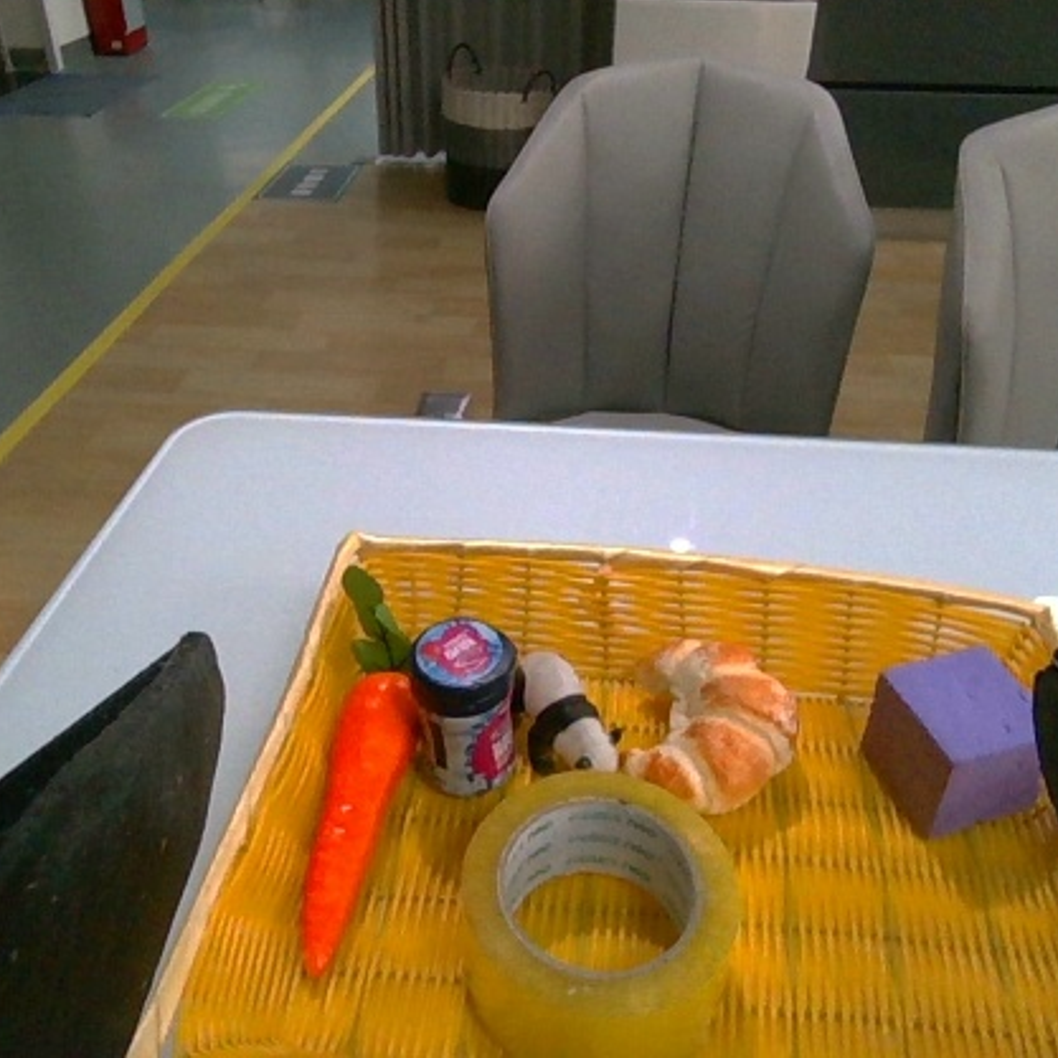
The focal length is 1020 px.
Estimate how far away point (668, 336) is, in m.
1.19
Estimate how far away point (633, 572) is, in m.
0.55
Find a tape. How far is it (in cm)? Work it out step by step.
Pixel: (592, 995)
Edge pixels: (468, 915), (739, 915)
Span in pixels = 739 − 468 = 271 px
Actual span ≈ 10.4 cm
Distance = focal length × actual span / span in pixels = 1020 × 10.4 / 271 = 39.1 cm
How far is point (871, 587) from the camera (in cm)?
54.7
